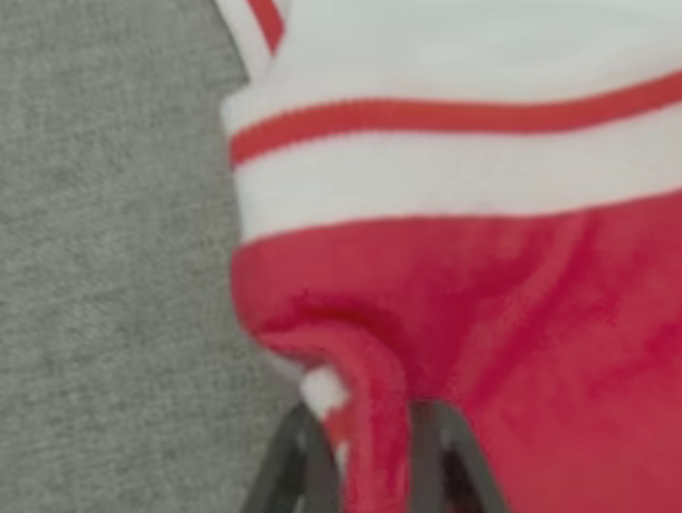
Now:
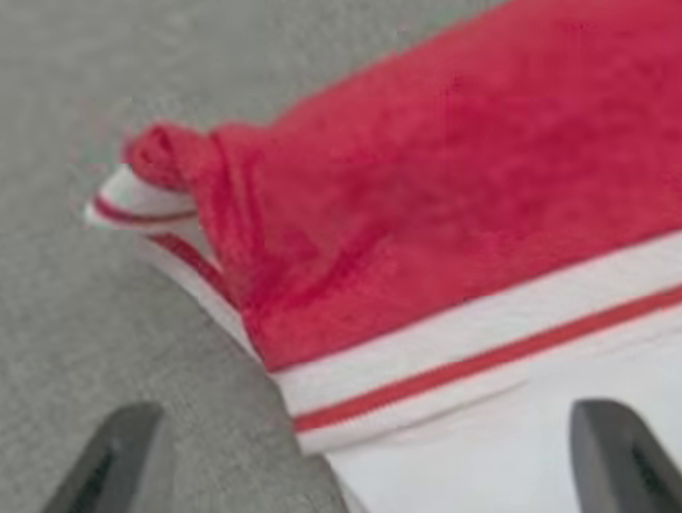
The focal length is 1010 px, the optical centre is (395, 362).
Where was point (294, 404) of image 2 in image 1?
moved
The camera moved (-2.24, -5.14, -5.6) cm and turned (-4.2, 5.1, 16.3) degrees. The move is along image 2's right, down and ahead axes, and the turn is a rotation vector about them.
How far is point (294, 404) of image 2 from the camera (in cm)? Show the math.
Match in image 1: it moved, so can't triangulate
Estimated depth ≈ 18.2 cm
